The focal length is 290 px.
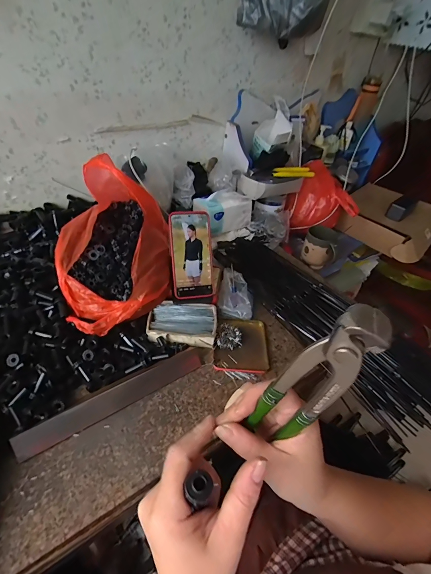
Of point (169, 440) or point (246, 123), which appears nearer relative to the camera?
point (169, 440)

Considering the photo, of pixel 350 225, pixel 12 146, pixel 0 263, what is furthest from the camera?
pixel 350 225

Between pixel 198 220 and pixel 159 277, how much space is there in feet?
0.436

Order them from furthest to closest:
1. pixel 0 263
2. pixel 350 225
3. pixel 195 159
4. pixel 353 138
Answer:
pixel 353 138
pixel 350 225
pixel 195 159
pixel 0 263

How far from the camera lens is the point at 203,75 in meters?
0.773

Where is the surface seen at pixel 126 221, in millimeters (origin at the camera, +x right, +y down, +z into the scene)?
(-185, -136, 611)

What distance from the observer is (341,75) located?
112.1 cm

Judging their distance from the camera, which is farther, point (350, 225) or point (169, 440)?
point (350, 225)

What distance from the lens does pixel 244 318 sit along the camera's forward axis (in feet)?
1.961

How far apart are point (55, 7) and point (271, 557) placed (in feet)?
3.334

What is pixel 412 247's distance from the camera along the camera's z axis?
0.943 meters

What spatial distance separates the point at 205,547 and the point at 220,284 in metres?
0.482

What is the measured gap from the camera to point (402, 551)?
0.856ft

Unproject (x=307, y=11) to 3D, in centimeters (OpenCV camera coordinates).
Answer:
(21.4, -64.2, 68.2)

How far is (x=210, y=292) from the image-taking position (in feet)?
1.904

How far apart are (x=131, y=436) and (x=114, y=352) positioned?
0.142m

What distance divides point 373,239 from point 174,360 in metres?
0.827

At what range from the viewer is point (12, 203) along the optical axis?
2.279ft

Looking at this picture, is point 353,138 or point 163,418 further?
point 353,138

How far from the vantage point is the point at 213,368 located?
0.525 metres

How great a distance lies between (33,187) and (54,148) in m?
0.105

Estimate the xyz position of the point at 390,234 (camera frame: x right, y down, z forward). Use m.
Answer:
(0.569, -0.171, 0.951)

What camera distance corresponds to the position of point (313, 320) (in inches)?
23.12
